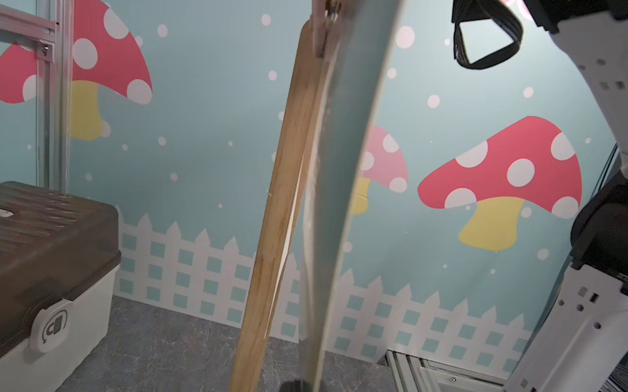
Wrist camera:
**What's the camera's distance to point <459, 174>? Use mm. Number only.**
595

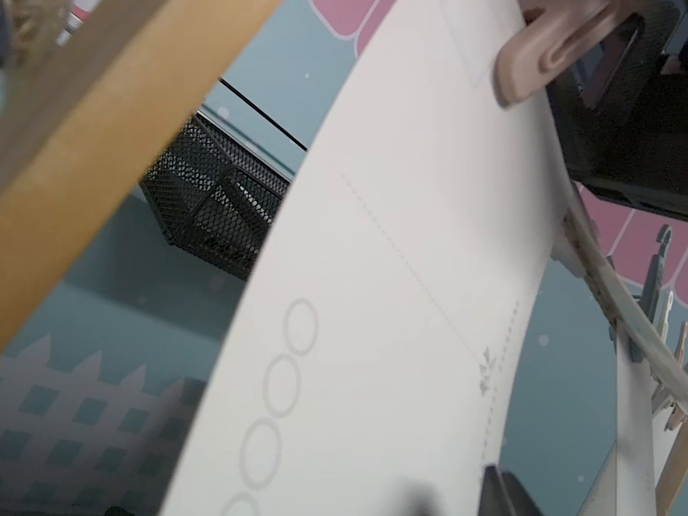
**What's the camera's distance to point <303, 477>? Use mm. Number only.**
77

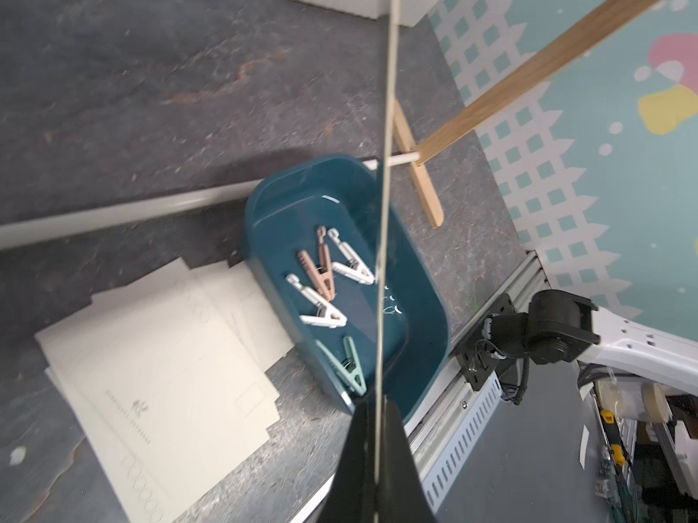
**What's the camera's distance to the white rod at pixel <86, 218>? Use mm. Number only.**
216

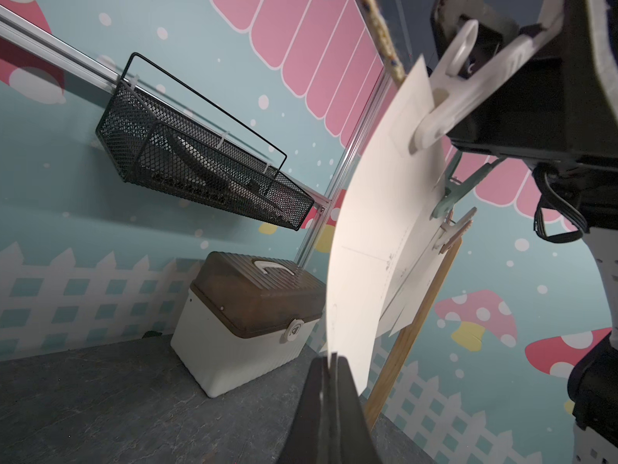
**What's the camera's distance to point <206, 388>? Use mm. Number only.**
511

